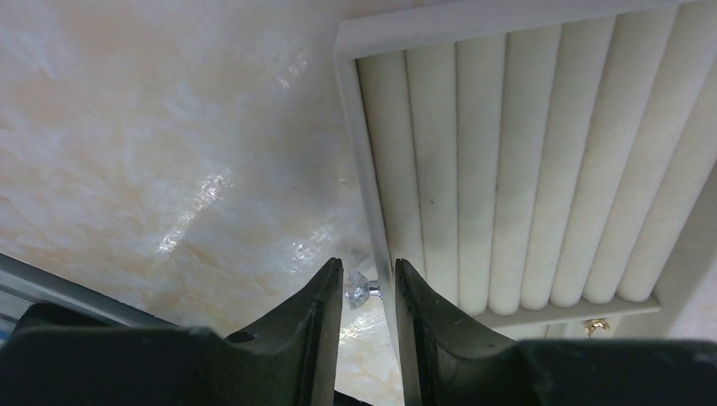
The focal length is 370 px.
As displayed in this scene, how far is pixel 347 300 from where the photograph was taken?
206 mm

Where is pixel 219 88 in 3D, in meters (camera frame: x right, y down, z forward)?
(-0.052, -0.041, 0.130)

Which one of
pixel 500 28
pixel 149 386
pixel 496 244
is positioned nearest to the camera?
pixel 149 386

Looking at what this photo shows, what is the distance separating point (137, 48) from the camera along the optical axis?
0.399ft

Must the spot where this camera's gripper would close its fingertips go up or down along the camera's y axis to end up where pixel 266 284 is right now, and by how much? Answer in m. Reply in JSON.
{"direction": "down", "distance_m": 0.026}

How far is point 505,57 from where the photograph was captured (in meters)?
0.11

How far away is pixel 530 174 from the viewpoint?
13.5 cm

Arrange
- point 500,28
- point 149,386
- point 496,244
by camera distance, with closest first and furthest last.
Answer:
point 149,386 < point 500,28 < point 496,244

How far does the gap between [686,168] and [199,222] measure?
0.20 metres

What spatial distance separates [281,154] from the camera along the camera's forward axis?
0.485 ft

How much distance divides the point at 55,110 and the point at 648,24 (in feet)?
0.66

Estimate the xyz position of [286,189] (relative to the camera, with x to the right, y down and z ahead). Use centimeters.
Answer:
(-3.4, -0.6, 16.0)

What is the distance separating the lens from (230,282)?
0.653 ft

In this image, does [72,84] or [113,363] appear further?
[72,84]

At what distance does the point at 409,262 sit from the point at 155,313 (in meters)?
0.18

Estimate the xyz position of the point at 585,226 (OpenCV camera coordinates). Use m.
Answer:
(0.091, 0.010, 0.150)

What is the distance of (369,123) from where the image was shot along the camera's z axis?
0.417 feet

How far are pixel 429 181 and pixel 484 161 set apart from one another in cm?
2.1

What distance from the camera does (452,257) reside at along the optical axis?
6.40 inches

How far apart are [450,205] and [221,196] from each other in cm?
9.9

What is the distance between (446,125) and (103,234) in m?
0.17

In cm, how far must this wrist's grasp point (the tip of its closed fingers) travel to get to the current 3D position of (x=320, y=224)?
3.3

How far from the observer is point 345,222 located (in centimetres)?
17.2

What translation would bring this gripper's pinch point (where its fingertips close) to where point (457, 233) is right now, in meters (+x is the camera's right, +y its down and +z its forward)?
(0.039, -0.007, 0.005)

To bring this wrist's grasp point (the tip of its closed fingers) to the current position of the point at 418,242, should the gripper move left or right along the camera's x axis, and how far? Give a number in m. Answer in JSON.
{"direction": "right", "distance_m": 0.023}

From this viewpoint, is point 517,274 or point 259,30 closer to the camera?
point 259,30

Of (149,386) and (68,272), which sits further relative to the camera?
(68,272)
